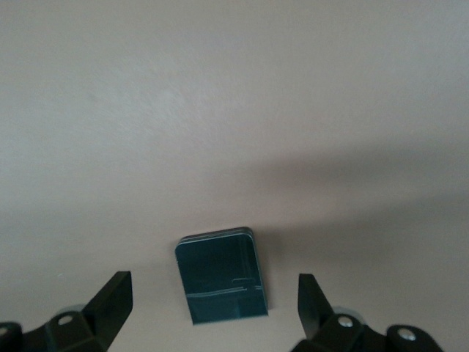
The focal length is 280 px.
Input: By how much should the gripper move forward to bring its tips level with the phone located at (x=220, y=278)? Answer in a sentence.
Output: Counting only the direction the gripper points, the phone located at (x=220, y=278) is ahead of the jaw tips by 90 mm.
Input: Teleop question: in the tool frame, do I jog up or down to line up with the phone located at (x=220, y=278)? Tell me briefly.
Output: Go down.
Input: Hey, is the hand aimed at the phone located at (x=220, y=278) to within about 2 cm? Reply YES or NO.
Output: NO
